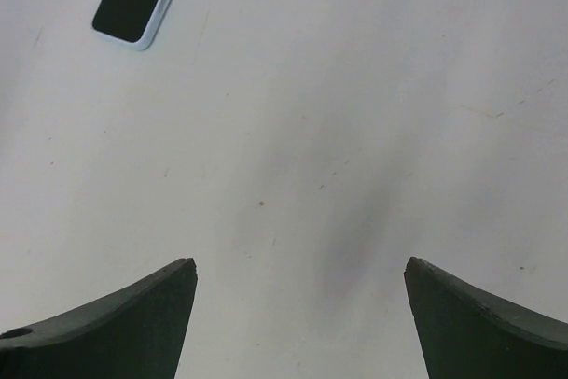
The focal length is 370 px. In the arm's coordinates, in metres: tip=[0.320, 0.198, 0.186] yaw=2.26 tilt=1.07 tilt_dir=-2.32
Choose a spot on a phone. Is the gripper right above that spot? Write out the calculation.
Phone: at (129, 21)
Going straight down, the gripper lands at: (348, 276)
Offset right in the image ≈ -0.215 m
Offset up in the image ≈ 0.260 m
Image right, in the arm's axes = (cos(yaw), sin(yaw)) = (cos(2.26), sin(2.26)) = (-0.636, 0.772)
Image up, in the arm's axes = (-sin(yaw), cos(yaw)) = (-0.772, -0.636)
Move = offset right × image right + offset up × image up = -0.215 × (-0.636, 0.772) + 0.260 × (-0.772, -0.636) = (-0.064, -0.331) m
New position = tip + move = (0.320, 0.198) + (-0.064, -0.331) = (0.256, -0.133) m
Length of the move = √((-0.064)² + (-0.331)²) = 0.337 m
Lined up (within 0.02 m)? 0.337 ≥ 0.02, so no
